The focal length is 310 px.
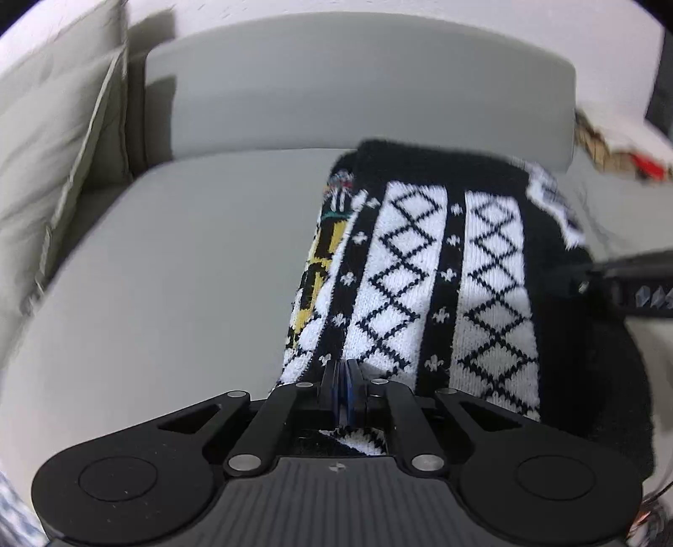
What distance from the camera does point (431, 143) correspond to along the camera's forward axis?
1.602 ft

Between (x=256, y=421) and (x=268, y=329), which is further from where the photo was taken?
(x=268, y=329)

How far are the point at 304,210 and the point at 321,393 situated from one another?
0.971 ft

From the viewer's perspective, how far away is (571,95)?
38.7 cm

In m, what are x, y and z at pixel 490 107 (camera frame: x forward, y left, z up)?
(0.438, -0.253, 0.338)

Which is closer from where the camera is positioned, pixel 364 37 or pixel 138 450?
pixel 138 450

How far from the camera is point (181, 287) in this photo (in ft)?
0.947

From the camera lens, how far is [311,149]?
1.580 feet

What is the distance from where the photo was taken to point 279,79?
0.453 m

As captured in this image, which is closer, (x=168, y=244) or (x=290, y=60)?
(x=168, y=244)

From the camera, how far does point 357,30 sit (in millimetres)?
396

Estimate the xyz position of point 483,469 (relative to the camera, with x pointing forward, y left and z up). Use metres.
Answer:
(0.056, -0.029, -0.036)

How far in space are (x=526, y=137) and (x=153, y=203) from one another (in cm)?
64.4

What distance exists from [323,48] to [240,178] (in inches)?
11.07

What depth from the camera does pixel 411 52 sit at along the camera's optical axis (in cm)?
40.8

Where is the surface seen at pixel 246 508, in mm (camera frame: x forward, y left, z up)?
(46, 18, -38)

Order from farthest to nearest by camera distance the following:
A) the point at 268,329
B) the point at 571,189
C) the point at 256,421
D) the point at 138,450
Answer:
the point at 571,189
the point at 268,329
the point at 256,421
the point at 138,450

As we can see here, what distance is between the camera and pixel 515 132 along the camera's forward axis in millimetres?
452

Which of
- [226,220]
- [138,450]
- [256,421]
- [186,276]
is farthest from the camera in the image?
[226,220]

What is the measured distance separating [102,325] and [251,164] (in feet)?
1.085

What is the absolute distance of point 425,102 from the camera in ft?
1.485

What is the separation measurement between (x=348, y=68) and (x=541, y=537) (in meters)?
0.594

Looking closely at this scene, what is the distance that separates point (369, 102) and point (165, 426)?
0.549 metres
